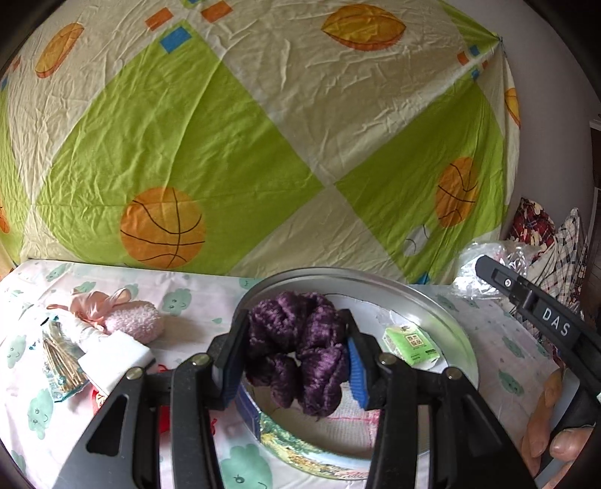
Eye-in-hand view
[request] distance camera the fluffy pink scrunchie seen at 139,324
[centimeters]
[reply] Roughly 20.5 centimeters
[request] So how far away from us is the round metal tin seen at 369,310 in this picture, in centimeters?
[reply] Roughly 33.7 centimeters
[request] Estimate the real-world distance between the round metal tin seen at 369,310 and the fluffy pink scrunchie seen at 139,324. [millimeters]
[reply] Roughly 318 millimeters
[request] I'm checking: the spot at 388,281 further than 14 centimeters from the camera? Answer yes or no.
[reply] Yes
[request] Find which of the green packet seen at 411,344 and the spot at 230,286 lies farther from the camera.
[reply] The spot at 230,286
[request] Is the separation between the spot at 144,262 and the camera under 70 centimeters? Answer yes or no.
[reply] Yes
